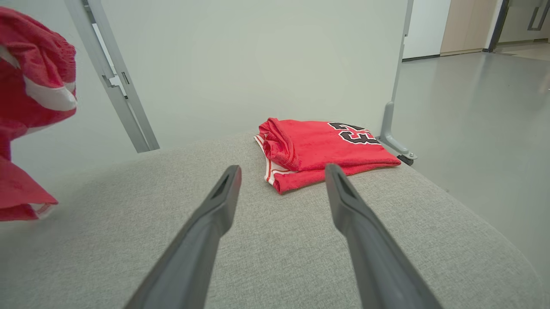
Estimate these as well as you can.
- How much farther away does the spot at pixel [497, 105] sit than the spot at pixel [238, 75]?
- About 1.010 m.
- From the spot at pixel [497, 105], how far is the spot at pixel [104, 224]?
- About 2.593 m.
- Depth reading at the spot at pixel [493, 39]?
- About 3.239 m.
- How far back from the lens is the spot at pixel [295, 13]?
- About 0.667 m.
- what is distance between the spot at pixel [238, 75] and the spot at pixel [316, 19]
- About 0.315 m.
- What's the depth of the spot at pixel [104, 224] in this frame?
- About 0.262 m.
